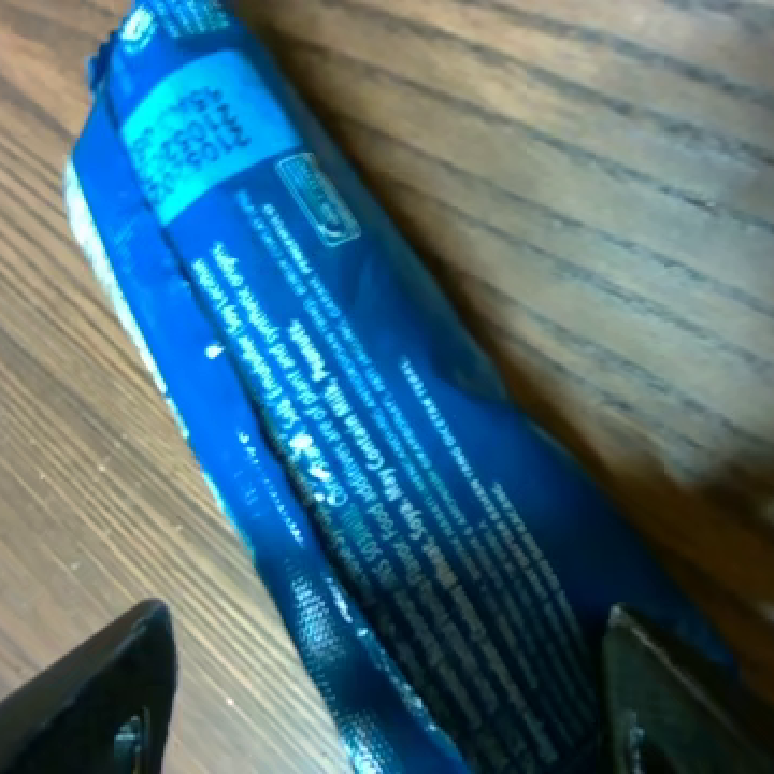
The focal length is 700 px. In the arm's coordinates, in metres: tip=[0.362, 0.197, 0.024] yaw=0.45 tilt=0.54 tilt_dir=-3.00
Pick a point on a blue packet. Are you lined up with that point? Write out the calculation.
Blue packet: at (448, 555)
Spot straight below the gripper: (381, 640)
Error right in the image: about 0.009 m
Error up in the image: about 0.014 m
Image right, in the arm's axes = (cos(yaw), sin(yaw)) = (cos(0.45), sin(0.45)) = (0.900, 0.435)
Image up, in the arm's axes = (-sin(yaw), cos(yaw)) = (-0.435, 0.900)
Move = error right * image right + error up * image up = 0.009 * (0.900, 0.435) + 0.014 * (-0.435, 0.900) = (0.002, 0.017) m
New position = tip + move = (0.362, 0.197) + (0.002, 0.017) = (0.364, 0.214) m
Distance to move = sqrt(0.002^2 + 0.017^2) = 0.017 m
Lined up (within 0.02 m)? 0.017 < 0.02, so yes
